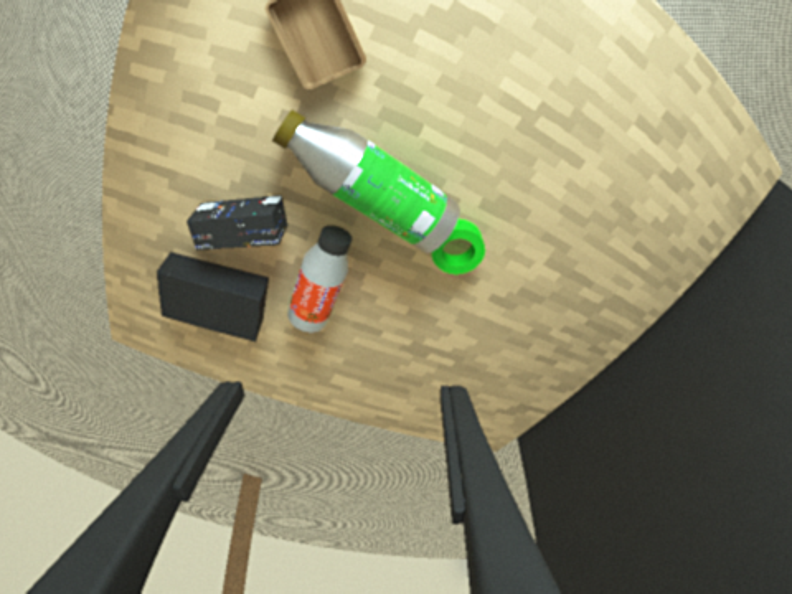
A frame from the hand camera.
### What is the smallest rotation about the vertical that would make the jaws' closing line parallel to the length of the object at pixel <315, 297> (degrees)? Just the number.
66

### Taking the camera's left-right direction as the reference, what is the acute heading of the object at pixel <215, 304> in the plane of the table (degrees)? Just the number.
19

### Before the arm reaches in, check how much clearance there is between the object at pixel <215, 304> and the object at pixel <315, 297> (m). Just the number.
0.029

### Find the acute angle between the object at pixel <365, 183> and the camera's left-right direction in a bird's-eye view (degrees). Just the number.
37

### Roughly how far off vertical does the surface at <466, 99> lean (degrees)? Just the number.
90

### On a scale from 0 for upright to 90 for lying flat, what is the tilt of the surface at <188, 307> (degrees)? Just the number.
90

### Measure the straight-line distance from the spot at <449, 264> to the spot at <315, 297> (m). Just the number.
0.133

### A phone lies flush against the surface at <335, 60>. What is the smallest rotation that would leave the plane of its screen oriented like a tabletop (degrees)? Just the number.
1

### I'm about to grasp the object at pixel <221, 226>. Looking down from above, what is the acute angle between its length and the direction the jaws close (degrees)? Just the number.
0

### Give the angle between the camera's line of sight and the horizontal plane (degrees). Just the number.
49

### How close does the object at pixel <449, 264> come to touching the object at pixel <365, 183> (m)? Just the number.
0.010

